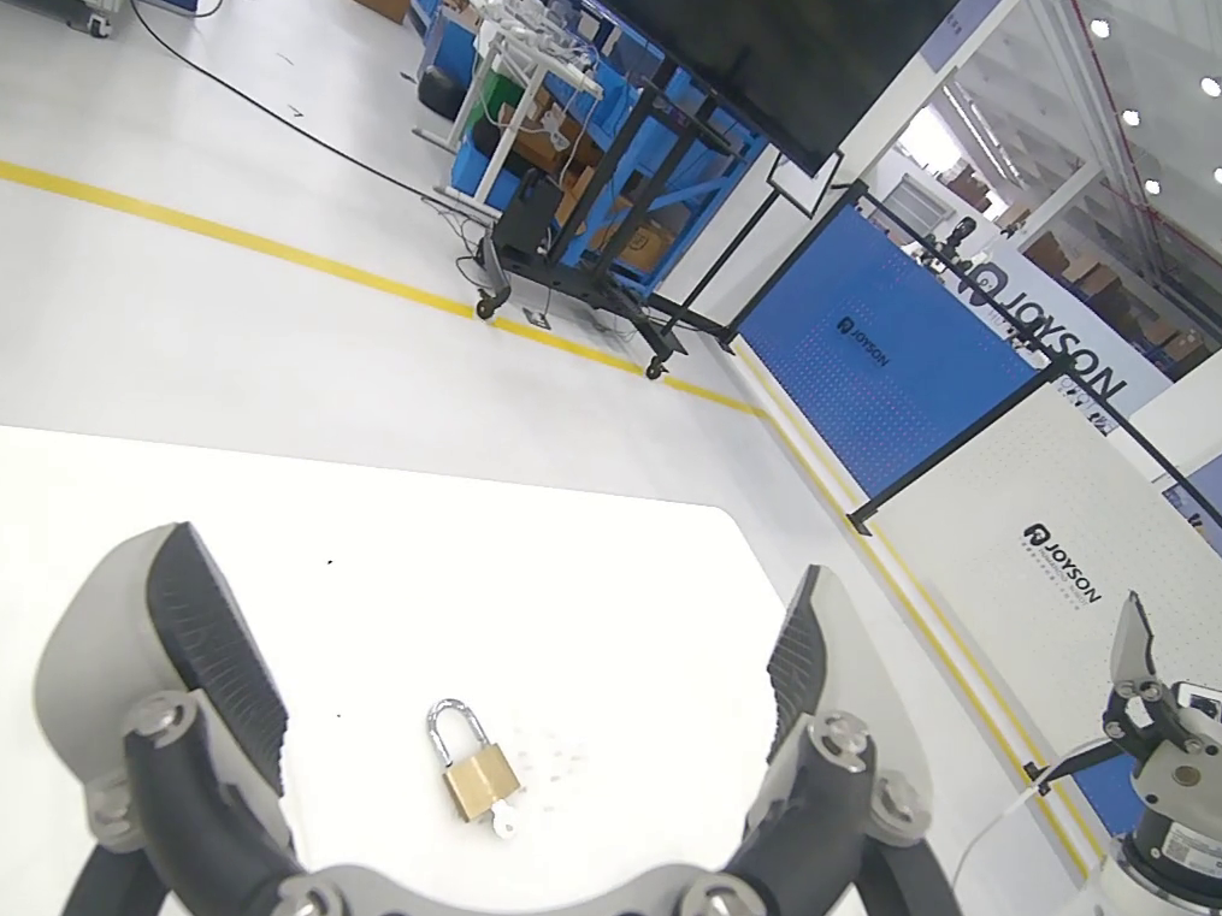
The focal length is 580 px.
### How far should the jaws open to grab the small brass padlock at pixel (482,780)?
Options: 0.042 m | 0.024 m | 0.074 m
0.042 m

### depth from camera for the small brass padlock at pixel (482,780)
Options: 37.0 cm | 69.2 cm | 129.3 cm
37.0 cm

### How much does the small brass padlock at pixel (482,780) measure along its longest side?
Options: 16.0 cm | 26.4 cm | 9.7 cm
9.7 cm

